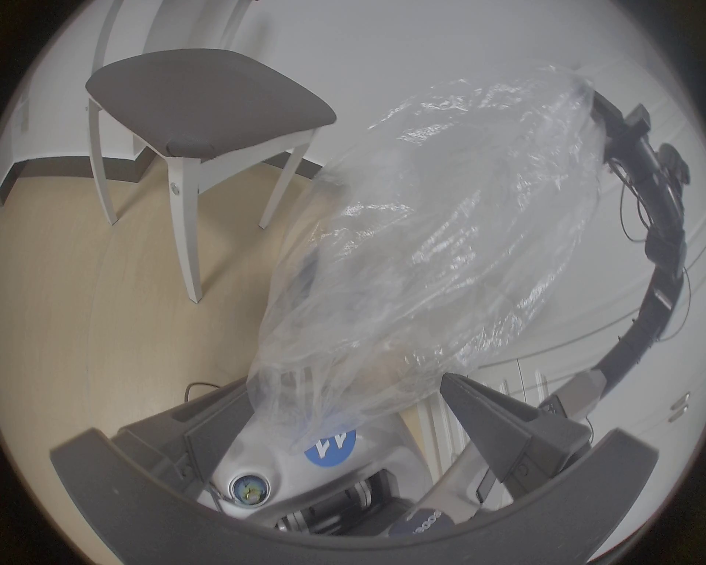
* **farther of the spot at x=308, y=117 and the spot at x=259, y=135:** The spot at x=308, y=117
* **estimated depth of the spot at x=260, y=155:** 23.8 centimeters
* **depth to the spot at x=190, y=325:** 37.6 centimeters
* **the spot at x=232, y=349 depth:** 42.2 centimeters
* **camera range to the spot at x=220, y=129:** 12.2 centimeters
